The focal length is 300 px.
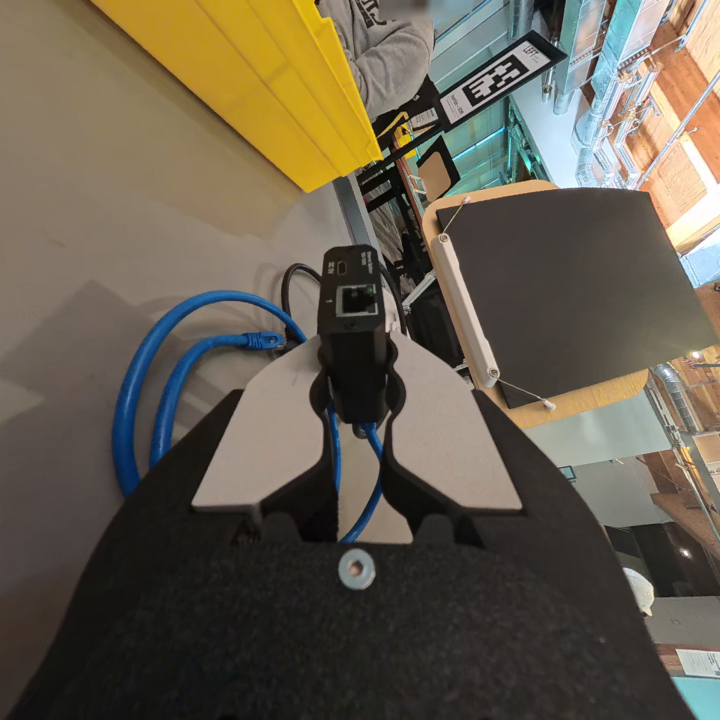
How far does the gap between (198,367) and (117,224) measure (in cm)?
8.1

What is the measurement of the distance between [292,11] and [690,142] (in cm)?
477.3

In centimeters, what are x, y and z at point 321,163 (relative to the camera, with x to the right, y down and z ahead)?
(-4.4, -22.2, 34.1)

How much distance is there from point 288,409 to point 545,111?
6585 mm

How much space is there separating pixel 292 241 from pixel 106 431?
0.25 meters

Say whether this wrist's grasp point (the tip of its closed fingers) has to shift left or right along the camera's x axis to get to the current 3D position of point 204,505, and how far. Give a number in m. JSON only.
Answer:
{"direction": "left", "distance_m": 0.031}

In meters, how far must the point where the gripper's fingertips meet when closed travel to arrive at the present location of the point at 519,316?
0.33

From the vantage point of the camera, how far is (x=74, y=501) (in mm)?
104

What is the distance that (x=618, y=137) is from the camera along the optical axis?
375.1 cm

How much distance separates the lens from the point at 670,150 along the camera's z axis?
12.123ft

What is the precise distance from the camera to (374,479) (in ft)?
0.96

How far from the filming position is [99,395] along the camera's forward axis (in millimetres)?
121

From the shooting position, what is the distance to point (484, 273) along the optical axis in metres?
0.40

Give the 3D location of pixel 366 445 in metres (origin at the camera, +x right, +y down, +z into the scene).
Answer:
(0.007, 0.086, 0.304)

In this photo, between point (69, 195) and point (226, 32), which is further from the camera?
point (226, 32)

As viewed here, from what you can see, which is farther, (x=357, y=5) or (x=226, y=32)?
(x=357, y=5)

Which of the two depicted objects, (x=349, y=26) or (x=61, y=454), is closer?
(x=61, y=454)

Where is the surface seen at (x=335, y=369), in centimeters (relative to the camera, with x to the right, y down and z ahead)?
(-0.8, 0.3, 10.1)

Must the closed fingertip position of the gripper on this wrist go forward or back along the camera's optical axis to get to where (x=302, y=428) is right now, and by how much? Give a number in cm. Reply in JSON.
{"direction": "back", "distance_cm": 6.3}

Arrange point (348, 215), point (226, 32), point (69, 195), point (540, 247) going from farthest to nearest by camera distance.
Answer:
point (348, 215) > point (540, 247) > point (226, 32) > point (69, 195)

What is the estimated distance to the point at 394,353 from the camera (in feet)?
0.36

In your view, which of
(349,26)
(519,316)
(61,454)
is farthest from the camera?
(349,26)

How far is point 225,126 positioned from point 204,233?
144 mm

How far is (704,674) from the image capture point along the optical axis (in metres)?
3.61

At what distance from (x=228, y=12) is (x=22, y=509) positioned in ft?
0.96

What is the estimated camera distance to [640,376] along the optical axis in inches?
15.94

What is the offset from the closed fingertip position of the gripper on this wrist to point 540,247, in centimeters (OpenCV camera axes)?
(25.7, -15.1, 28.7)
